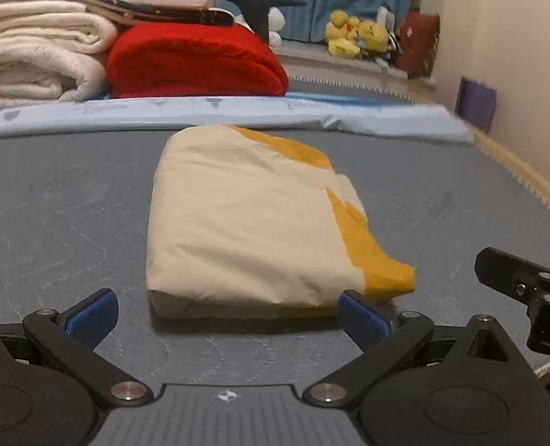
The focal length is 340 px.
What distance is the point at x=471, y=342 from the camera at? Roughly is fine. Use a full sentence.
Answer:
The distance between the camera and the point at x=471, y=342 comes out to 3 in.
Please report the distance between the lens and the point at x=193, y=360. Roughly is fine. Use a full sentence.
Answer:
Along the camera's viewing axis, the point at x=193, y=360 is 12 in out.
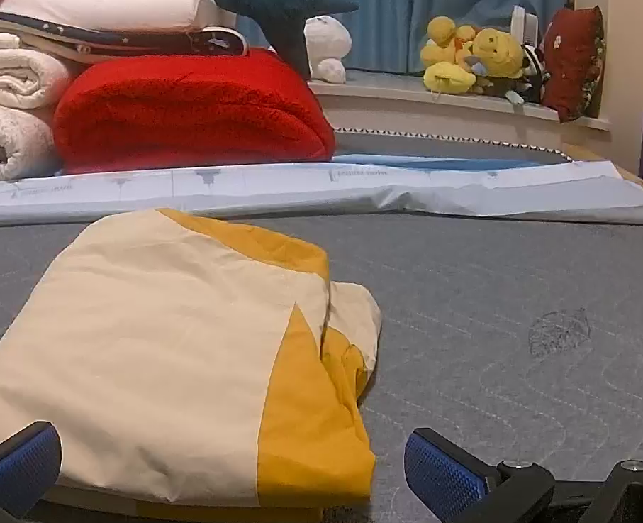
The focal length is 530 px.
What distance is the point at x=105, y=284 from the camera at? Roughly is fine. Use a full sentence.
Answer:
The distance between the camera and the point at x=105, y=284 comes out to 20 in.
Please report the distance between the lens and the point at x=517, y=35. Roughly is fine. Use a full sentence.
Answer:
Along the camera's viewing axis, the point at x=517, y=35 is 73 in out.
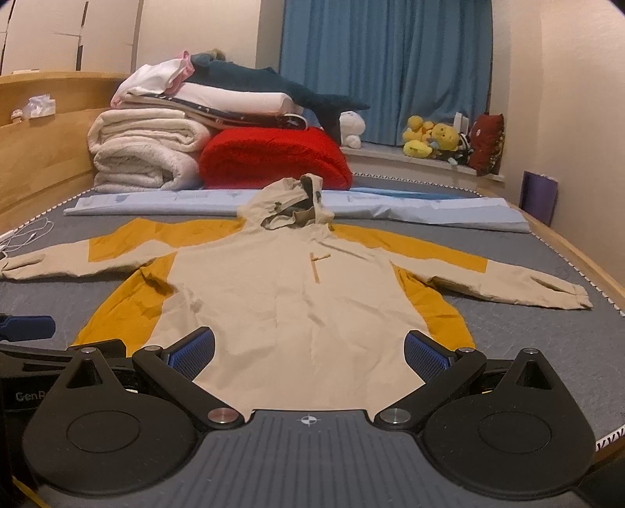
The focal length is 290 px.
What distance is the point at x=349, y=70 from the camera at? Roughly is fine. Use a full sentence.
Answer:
The distance between the camera and the point at x=349, y=70 comes out to 73 in.
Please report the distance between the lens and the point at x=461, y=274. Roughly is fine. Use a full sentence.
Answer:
Along the camera's viewing axis, the point at x=461, y=274 is 23 in out.
